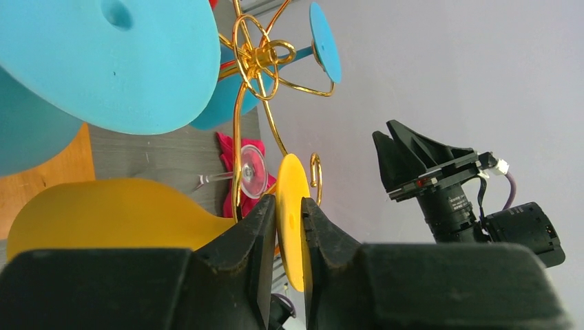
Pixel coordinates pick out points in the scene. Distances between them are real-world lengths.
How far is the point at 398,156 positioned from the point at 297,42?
558 millimetres

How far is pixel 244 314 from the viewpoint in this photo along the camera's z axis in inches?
2.40

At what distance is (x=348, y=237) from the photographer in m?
0.09

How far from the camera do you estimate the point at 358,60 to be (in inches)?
29.67

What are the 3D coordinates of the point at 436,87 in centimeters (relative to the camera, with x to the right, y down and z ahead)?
(33.1, -18.2, 67.9)

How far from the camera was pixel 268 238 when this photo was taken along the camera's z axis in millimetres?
106

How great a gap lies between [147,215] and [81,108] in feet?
0.40

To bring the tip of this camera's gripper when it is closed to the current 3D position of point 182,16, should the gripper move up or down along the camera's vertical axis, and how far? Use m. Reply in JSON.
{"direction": "up", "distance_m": 0.070}

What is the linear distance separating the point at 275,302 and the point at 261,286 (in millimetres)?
485

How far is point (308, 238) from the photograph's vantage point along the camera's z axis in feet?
0.30

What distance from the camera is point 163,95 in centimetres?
9.3

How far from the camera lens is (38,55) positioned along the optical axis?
6.5cm

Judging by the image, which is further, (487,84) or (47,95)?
(487,84)

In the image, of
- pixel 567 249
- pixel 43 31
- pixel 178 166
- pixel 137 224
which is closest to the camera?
pixel 43 31

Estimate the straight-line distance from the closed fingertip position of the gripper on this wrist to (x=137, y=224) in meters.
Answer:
0.10

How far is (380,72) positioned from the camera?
731mm

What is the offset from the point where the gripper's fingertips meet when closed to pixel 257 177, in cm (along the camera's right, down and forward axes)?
(-4.4, -0.3, 25.7)

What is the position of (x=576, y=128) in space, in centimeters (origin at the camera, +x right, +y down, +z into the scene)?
(55.4, -7.4, 57.4)

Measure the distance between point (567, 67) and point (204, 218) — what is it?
75.2cm

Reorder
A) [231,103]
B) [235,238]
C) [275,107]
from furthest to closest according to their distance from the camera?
[275,107] → [231,103] → [235,238]

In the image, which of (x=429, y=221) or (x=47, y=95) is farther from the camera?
(x=429, y=221)

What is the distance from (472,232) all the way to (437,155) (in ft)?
0.34

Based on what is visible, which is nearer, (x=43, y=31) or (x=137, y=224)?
(x=43, y=31)

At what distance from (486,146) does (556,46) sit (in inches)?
9.05

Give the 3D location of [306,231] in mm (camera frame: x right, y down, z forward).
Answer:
(5, 21, 98)

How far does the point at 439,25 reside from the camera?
2.217 feet

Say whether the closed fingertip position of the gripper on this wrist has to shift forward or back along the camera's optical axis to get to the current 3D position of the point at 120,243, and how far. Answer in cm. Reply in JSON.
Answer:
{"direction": "forward", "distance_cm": 2.4}
